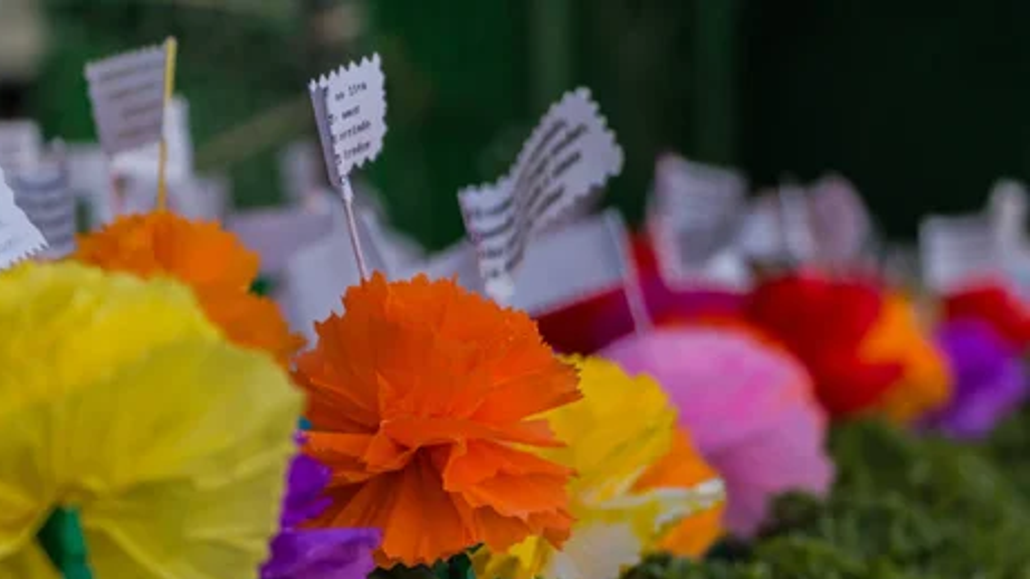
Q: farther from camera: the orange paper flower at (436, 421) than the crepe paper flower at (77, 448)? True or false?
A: true
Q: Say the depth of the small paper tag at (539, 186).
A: 72.1 cm
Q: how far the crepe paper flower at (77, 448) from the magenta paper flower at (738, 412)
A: 42.5 cm
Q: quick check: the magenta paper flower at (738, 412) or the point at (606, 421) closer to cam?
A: the point at (606, 421)
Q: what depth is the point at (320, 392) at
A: 62.4 cm
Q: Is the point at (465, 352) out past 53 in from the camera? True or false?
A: false
